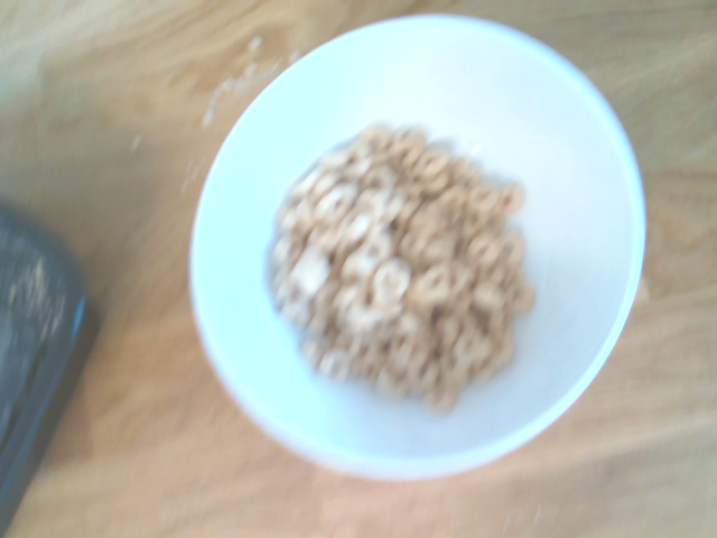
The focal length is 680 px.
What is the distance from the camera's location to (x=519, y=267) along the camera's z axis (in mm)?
275

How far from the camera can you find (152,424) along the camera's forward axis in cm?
30.5

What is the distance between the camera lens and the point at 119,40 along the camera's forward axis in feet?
1.138

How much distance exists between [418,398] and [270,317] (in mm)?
67

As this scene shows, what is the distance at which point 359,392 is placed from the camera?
0.867 ft

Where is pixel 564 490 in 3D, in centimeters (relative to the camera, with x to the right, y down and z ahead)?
(8.0, 8.8, 26.8)

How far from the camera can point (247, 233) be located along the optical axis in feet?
0.899

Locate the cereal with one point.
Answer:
(398,270)

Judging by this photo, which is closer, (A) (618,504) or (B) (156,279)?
(A) (618,504)

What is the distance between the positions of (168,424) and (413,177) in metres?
0.154

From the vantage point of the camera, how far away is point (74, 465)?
309mm

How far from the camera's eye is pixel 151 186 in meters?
0.329

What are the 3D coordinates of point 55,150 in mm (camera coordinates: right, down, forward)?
(-153, -57, 343)

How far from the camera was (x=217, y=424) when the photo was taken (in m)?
0.300

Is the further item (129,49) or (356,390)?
(129,49)

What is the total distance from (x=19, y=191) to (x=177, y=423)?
0.475 ft

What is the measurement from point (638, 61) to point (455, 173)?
93 millimetres

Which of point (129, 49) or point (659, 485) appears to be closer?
point (659, 485)

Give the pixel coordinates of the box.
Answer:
[28,337]
